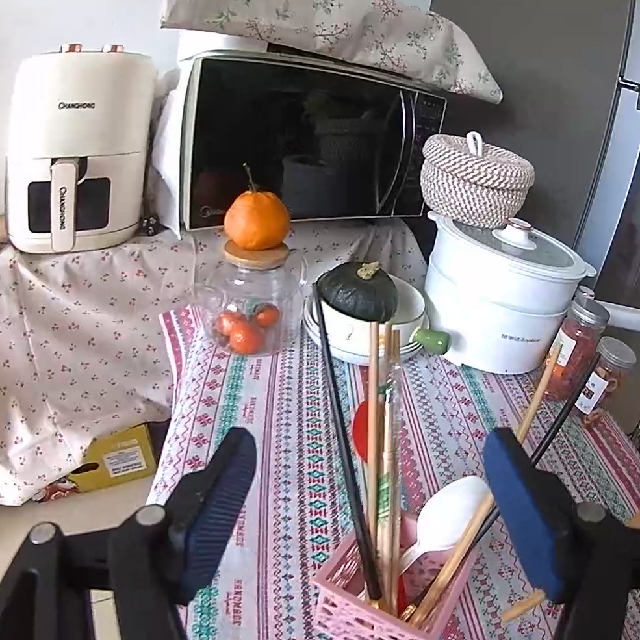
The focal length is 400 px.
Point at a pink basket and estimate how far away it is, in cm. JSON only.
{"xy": [344, 616], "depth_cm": 19.9}
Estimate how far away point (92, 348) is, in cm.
51.7
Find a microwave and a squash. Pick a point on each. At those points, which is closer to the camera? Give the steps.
Microwave: pixel (322, 132), depth ≈ 54.3 cm
Squash: pixel (358, 290), depth ≈ 48.6 cm
Comparison: 48.6 < 54.3
Answer: squash
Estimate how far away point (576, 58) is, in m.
0.558
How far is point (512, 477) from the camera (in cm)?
8.9
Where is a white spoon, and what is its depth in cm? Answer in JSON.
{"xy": [445, 516], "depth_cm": 21.3}
